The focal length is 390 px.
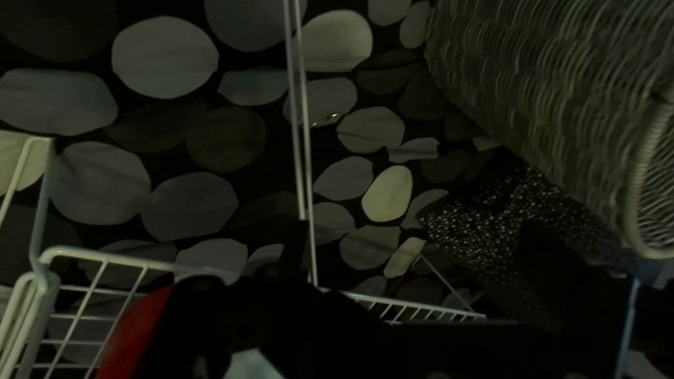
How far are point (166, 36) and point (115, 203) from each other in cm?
18.5

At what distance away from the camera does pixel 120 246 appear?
1.421ft

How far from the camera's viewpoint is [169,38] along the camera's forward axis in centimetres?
31.9

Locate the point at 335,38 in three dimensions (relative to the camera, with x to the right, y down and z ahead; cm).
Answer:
(-0.3, -14.7, 37.1)

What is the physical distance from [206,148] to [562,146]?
31.9 centimetres

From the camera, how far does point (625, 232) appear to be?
26.5cm

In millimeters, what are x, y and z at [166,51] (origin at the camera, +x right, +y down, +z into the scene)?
(-145, -117, 324)

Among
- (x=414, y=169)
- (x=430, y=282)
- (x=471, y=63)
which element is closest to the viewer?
(x=471, y=63)

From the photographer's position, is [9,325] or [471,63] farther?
[471,63]

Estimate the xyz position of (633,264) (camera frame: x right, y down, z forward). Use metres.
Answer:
(0.451, 0.112, 0.592)

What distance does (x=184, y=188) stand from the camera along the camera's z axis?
0.41m

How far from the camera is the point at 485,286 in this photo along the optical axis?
23.95 inches

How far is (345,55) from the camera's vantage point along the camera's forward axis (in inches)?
15.17

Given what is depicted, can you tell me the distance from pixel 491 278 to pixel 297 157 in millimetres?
360

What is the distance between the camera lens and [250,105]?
1.252 ft

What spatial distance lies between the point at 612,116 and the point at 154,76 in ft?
1.12

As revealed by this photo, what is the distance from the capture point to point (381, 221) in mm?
567

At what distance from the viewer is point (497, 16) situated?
0.32 metres

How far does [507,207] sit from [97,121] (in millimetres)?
488

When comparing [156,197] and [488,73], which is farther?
[156,197]

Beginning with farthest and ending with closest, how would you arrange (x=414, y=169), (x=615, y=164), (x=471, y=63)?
(x=414, y=169)
(x=471, y=63)
(x=615, y=164)

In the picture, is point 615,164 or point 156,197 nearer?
point 615,164

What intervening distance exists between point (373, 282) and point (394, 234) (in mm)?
113
